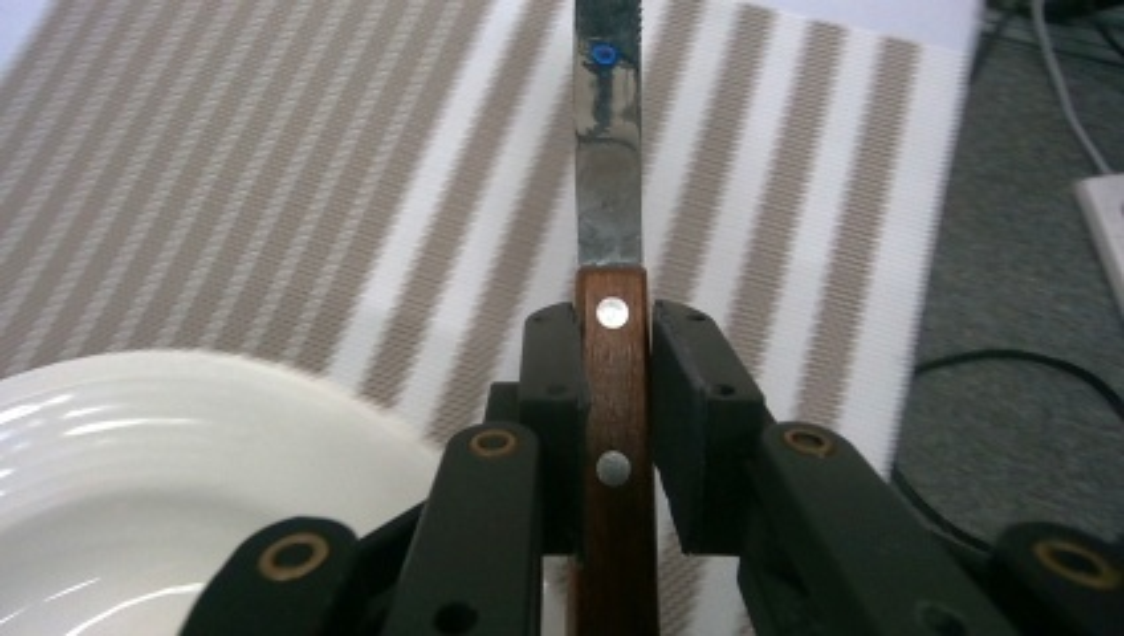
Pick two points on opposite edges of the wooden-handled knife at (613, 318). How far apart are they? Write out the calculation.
Actual span ≈ 1.1 cm
Edge pixels: (581, 318), (648, 318)
Apparent span = 648 − 581 = 67 px
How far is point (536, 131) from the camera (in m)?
0.178
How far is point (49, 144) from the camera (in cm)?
18.8
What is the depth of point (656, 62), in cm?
18.2
